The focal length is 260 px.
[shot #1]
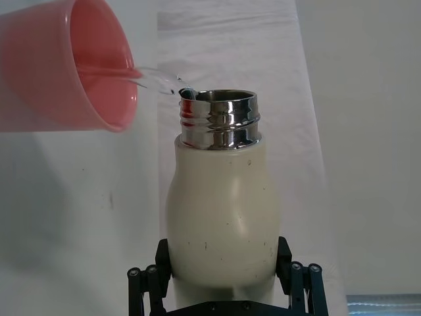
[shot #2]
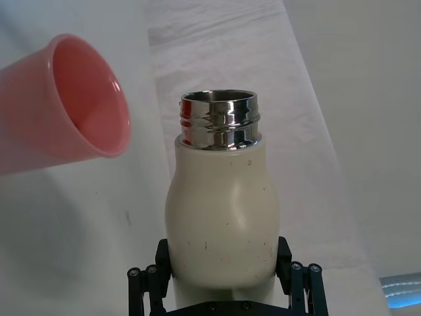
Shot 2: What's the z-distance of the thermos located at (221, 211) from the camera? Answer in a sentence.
That's 12.9 centimetres.
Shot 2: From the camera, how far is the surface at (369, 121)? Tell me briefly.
About 71.6 centimetres.
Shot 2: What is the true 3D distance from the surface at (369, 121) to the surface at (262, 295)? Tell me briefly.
roughly 72.2 centimetres
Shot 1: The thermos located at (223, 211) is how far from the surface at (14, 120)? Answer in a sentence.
My estimate is 11.1 centimetres.
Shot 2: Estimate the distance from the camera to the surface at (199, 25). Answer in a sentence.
It's roughly 60.5 centimetres from the lens.
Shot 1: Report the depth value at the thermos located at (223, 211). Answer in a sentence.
I'd estimate 12.8 centimetres.
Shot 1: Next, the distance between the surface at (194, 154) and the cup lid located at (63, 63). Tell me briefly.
Just about 6.5 centimetres.
